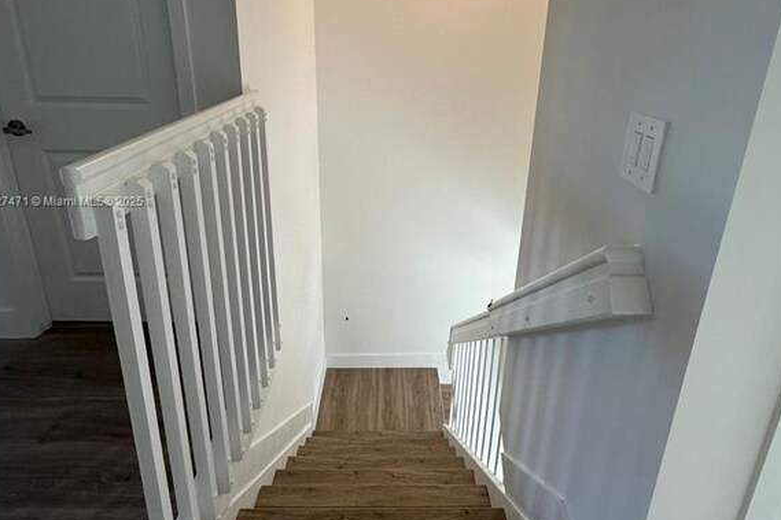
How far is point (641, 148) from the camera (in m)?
0.831
